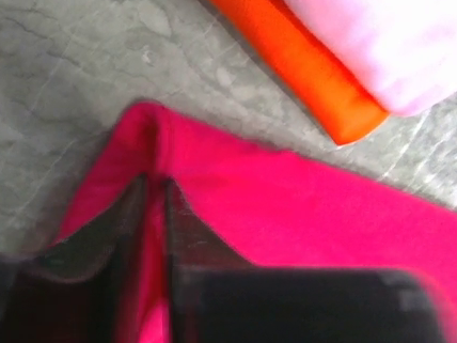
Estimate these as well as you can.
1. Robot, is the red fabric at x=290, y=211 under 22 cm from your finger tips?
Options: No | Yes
Yes
